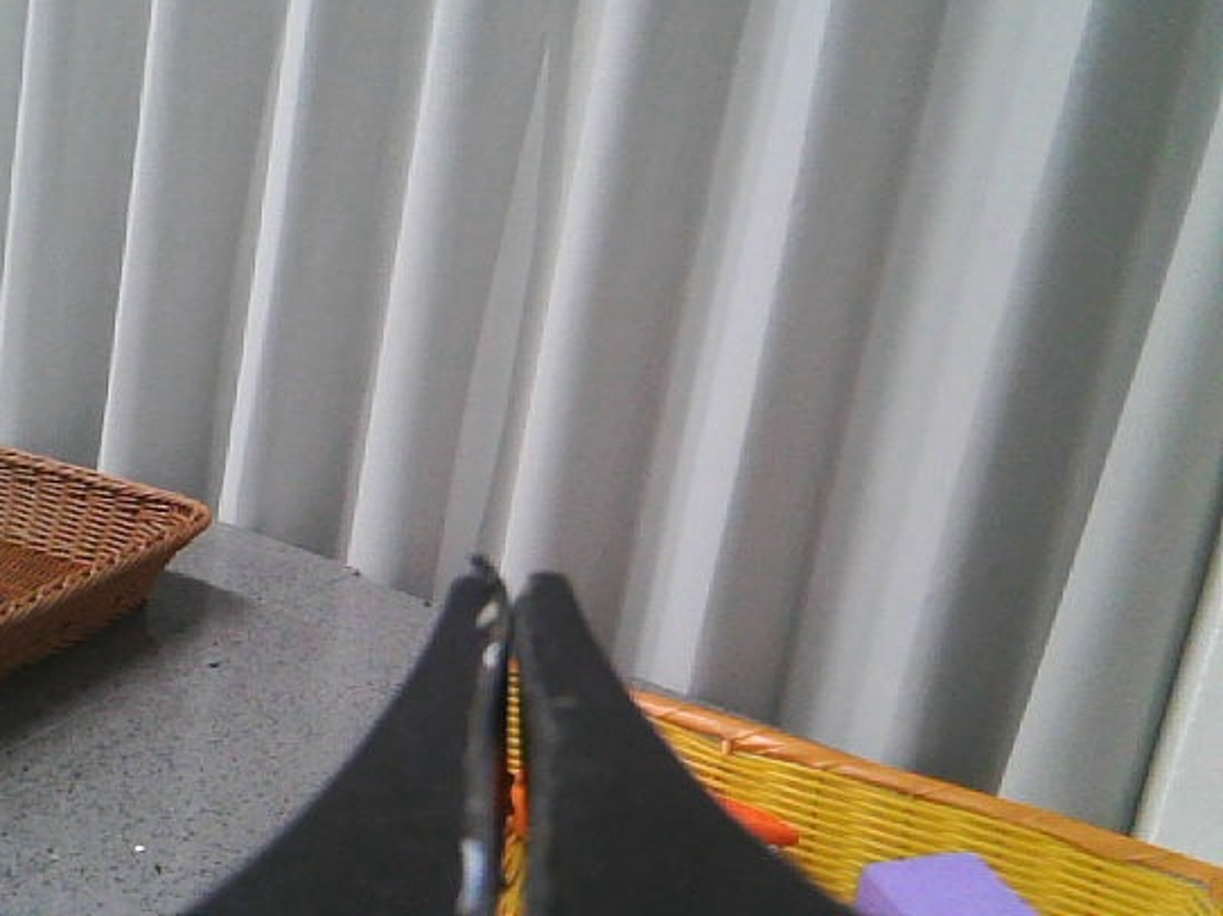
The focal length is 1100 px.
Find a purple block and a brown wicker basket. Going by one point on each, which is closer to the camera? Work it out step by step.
Purple block: at (955, 883), depth ≈ 48.9 cm
Brown wicker basket: at (82, 542), depth ≈ 77.3 cm
Compare the depths: 48.9 < 77.3
Closer to the camera: purple block
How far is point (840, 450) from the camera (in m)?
0.777
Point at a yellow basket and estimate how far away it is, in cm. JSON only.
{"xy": [858, 813], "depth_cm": 56.7}
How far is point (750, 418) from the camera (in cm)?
75.2
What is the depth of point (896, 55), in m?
0.721
